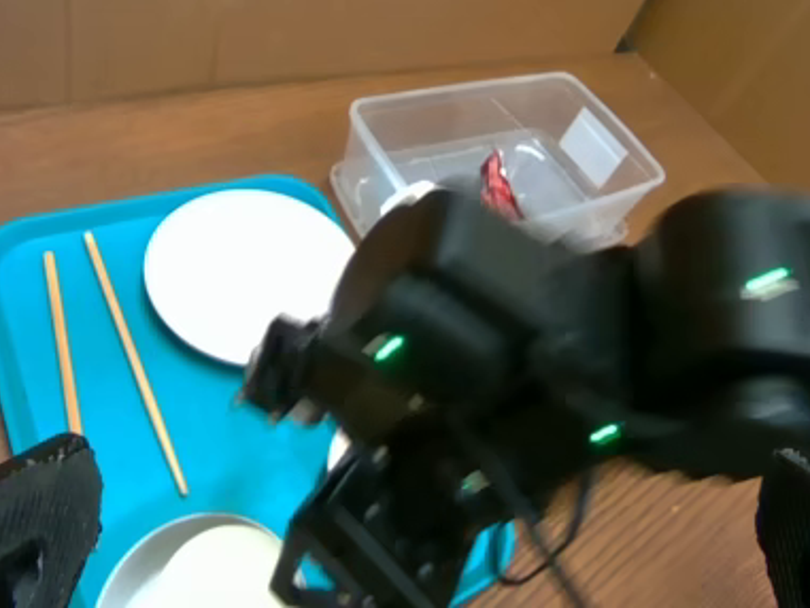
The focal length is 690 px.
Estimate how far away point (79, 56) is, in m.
0.65
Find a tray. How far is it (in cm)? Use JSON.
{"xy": [251, 462], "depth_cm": 50.5}
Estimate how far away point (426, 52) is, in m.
0.90
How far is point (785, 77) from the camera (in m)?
0.97
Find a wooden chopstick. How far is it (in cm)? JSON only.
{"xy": [92, 245], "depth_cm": 57.8}
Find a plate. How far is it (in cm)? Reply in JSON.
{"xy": [247, 249], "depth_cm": 62.3}
